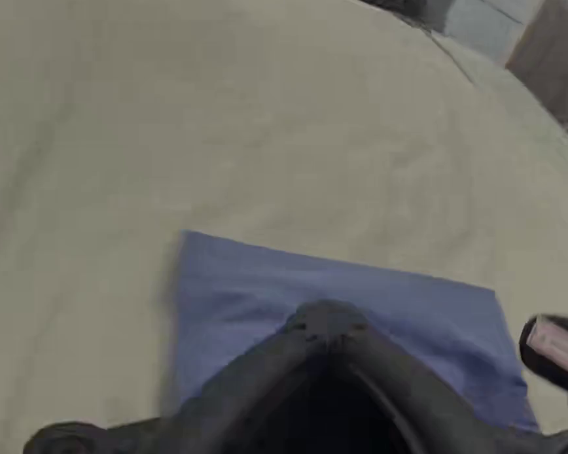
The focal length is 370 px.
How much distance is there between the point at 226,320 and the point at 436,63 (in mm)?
804

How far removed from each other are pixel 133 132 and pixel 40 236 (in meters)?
0.128

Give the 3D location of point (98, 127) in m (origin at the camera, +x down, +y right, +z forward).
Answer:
(-0.077, -0.161, 0.289)

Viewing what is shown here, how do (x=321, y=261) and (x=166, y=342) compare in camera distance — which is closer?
(x=166, y=342)

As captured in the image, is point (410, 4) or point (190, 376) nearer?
point (190, 376)

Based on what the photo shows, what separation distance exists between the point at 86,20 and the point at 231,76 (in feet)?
0.691

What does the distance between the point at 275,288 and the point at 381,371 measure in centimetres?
14.7

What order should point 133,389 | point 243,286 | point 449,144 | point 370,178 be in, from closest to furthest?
1. point 133,389
2. point 243,286
3. point 370,178
4. point 449,144

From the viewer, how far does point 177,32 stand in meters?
0.440

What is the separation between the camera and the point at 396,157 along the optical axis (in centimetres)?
42.3

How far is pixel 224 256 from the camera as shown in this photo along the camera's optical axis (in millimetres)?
245

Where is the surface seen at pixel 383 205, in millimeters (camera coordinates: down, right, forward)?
(-19, 98, 359)

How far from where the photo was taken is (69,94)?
0.299 meters

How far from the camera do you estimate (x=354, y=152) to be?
400 mm

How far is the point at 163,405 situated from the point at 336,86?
446mm

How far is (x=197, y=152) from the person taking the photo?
31.6 centimetres

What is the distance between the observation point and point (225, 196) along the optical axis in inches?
11.67

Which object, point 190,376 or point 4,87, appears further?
point 4,87

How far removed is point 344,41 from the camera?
0.630 meters

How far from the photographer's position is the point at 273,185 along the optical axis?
0.323 meters

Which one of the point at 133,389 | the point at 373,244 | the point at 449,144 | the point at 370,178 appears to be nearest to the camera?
the point at 133,389

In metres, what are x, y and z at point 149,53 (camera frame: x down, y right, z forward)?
(-0.193, -0.163, 0.386)

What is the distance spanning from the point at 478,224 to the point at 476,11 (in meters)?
3.147
